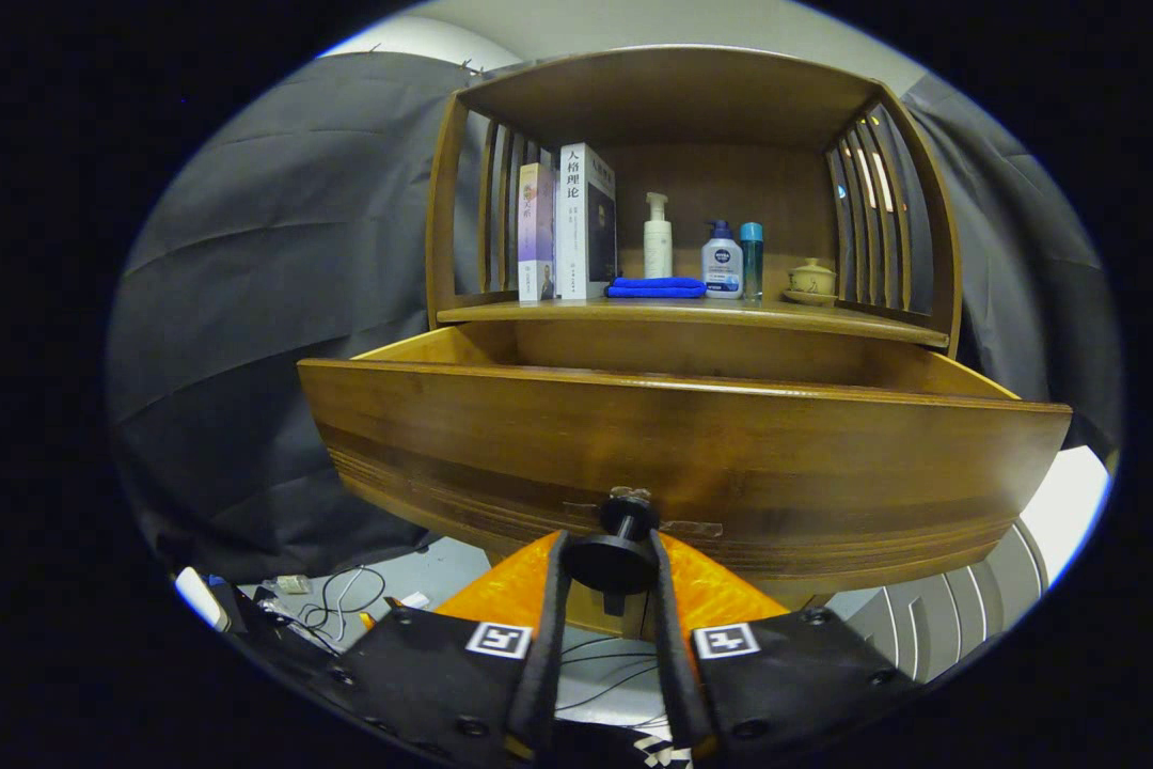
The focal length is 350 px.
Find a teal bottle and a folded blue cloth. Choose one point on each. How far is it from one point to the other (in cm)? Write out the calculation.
Teal bottle: pixel (753, 261), depth: about 46.0 cm
Folded blue cloth: pixel (658, 286), depth: about 45.3 cm
Gap in the image plane: about 16.0 cm
Depth gap = 46.0 - 45.3 = 0.7 cm
Distance = sqrt(gap in the image plane^2 + depth gap^2) = sqrt(16.0^2 + 0.7^2) = 16.0 cm
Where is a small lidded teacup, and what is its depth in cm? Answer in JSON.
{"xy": [812, 279], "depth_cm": 43.4}
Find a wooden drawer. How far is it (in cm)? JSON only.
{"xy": [672, 449], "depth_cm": 13.6}
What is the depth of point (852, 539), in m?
0.136
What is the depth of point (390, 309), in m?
0.741
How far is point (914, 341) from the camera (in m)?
0.231
